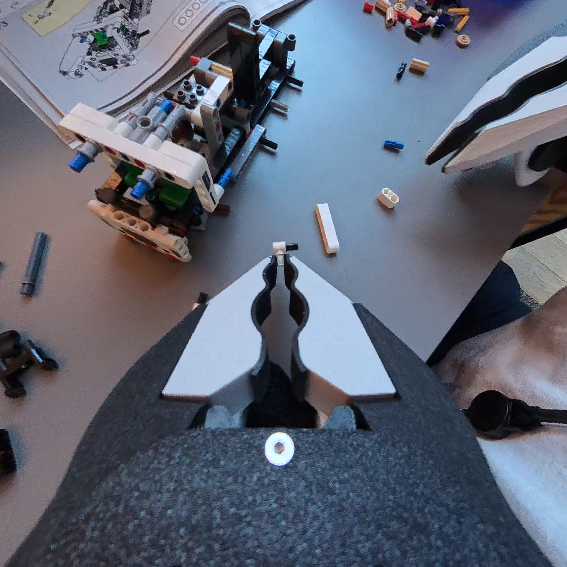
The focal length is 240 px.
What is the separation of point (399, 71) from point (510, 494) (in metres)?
0.337

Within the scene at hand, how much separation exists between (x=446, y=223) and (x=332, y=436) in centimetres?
20.2

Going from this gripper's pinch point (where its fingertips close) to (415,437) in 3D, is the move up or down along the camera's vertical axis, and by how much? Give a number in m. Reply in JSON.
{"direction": "down", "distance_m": 0.050}

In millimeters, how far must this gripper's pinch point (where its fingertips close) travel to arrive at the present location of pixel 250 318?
70

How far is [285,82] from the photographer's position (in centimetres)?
21.5

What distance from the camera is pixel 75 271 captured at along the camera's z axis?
0.526 feet

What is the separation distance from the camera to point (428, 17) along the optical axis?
9.50 inches

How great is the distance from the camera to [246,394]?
69mm

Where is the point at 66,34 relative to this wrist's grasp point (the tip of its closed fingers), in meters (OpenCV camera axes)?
(-0.186, -0.199, 0.051)

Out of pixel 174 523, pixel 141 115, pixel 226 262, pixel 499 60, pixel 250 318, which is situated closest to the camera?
pixel 174 523

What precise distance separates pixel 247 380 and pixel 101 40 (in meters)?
0.308

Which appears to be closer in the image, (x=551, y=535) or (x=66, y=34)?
(x=551, y=535)

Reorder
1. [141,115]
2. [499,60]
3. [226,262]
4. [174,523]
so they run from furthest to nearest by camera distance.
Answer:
1. [499,60]
2. [226,262]
3. [141,115]
4. [174,523]

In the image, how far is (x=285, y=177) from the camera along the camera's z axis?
19.1 cm

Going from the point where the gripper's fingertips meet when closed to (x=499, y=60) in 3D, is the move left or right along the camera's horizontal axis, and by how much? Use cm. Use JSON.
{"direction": "right", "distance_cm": 22.1}

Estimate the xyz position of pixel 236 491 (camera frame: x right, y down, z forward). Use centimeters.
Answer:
(-0.9, 3.8, 4.4)

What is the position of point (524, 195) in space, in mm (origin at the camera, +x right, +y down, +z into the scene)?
(207, -76, 204)

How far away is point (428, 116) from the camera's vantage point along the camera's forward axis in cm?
21.8

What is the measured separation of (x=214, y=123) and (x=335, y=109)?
128 mm

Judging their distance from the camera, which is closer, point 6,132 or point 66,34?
point 6,132

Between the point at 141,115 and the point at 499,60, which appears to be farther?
the point at 499,60

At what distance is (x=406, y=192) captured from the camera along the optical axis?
19.6 centimetres

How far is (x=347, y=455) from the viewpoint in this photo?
0.049 m

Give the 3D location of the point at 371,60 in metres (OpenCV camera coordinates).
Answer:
(0.085, -0.216, 0.230)

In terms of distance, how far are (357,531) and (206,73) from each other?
0.704 feet

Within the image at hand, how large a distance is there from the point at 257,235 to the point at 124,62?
0.190 m

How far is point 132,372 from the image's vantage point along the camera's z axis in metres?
0.070
